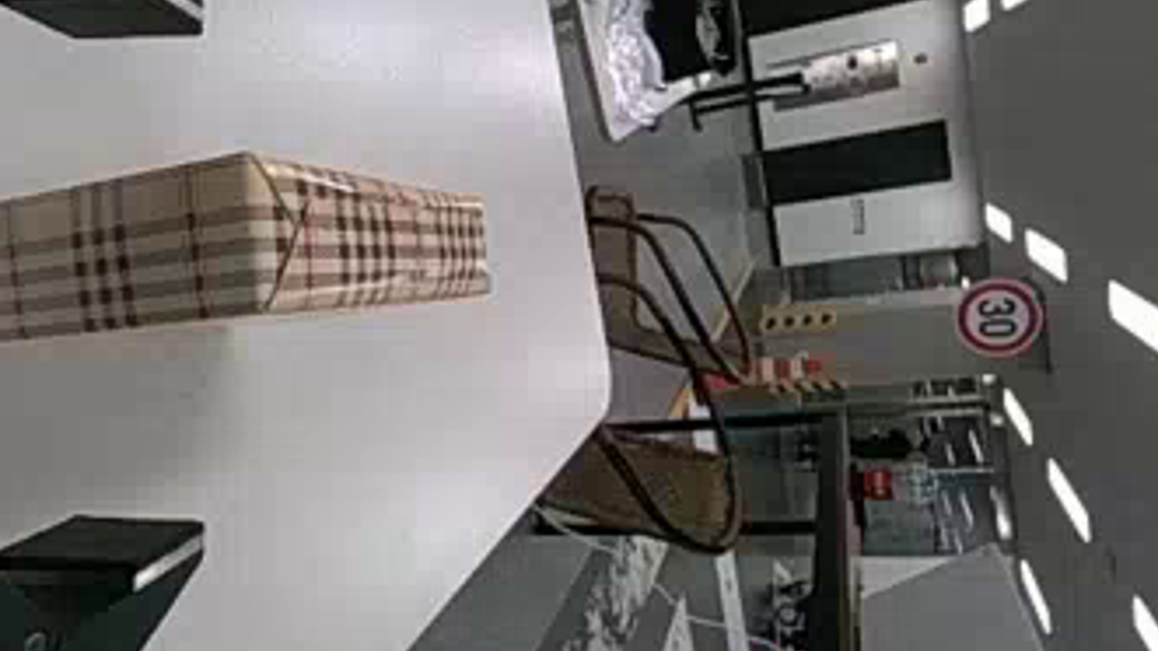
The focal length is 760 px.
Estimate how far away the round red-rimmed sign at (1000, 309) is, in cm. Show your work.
Real size ≈ 47.1 cm
Opposite edges: (1000, 278), (1000, 355)
Size in pixels = 355 - 278 = 77 px
Distance from the camera = focal length × real size / size in pixels = 760 × 47.1 / 77 = 464.9 cm
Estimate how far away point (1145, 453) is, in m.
4.97
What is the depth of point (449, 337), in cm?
47.0
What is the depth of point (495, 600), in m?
2.44
